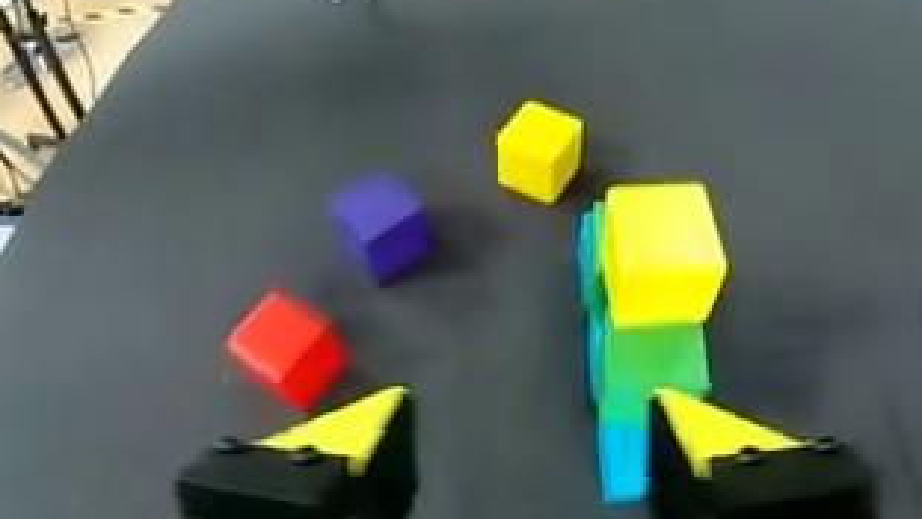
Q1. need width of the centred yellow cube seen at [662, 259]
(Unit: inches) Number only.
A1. 1.3

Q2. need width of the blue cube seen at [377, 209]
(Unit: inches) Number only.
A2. 1.4

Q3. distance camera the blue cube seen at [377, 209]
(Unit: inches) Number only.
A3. 10.0

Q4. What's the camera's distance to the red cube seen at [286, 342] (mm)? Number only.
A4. 207

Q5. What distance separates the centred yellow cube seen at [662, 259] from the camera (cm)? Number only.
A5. 16.7

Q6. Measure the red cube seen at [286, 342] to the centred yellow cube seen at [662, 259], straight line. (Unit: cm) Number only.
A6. 13.8

